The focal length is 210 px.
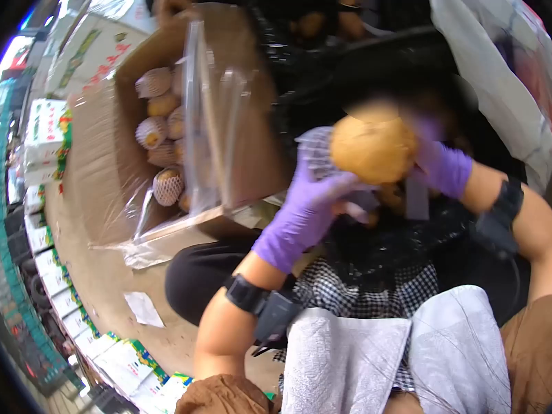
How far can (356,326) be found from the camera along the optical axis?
21.9 cm

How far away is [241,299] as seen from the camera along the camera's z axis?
230mm

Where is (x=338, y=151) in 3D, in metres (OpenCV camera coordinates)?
(0.062, -0.056, 0.202)

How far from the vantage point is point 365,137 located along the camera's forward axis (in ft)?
0.564

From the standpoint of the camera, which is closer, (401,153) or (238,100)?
(401,153)

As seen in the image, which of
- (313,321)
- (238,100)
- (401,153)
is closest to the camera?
(401,153)

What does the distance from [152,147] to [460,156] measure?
0.571 m

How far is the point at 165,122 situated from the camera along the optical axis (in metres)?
0.425

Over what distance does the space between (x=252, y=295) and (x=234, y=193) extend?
0.501 feet

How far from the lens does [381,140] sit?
0.539 ft

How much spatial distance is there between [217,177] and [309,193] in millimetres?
159

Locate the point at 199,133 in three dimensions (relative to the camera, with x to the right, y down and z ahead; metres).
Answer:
(-0.121, -0.114, 0.302)

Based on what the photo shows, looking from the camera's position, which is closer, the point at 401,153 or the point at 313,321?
the point at 401,153

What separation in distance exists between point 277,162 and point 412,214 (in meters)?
0.317

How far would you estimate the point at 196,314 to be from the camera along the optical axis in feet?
0.888

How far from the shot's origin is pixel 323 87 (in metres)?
0.312

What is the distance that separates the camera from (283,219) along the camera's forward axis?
0.237m

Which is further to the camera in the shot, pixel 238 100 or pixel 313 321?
pixel 238 100

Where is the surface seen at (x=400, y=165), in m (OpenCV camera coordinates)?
(0.117, -0.040, 0.173)

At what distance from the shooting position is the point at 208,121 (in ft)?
0.973

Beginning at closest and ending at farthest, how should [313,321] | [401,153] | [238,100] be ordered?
[401,153], [313,321], [238,100]

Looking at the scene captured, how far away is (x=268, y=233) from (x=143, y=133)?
385 millimetres

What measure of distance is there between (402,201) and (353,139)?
1.091ft
